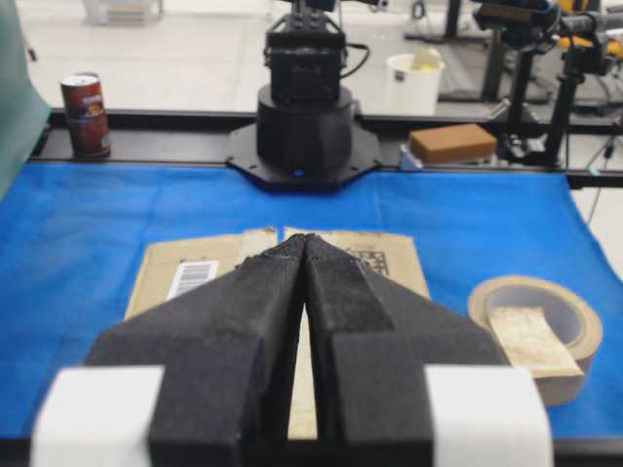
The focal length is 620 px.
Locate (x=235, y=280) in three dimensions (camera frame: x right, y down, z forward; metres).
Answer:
(-0.011, 0.009, 0.103)

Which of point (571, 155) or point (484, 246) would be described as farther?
point (571, 155)

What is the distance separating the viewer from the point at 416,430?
6.1cm

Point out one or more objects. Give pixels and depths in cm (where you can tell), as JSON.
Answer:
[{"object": "can", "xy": [87, 113], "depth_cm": 81.6}, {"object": "brown block", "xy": [454, 143], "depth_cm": 80.3}, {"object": "white bucket", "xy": [413, 83]}]

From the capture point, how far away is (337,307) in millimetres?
88

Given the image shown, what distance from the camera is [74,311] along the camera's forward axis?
558mm

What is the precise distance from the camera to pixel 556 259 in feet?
2.095

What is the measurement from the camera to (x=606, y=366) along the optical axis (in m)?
0.511

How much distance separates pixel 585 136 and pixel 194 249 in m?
0.679

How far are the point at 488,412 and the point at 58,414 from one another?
0.144ft

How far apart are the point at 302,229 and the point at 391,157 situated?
0.690 feet

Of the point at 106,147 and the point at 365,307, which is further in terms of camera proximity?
the point at 106,147

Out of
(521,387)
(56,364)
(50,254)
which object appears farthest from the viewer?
(50,254)

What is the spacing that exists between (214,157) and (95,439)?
78.3 cm

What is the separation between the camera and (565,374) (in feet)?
1.455

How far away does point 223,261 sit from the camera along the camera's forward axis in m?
0.446

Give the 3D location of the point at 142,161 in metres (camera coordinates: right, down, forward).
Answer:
(-0.206, -0.087, 0.806)

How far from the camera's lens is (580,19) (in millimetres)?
749
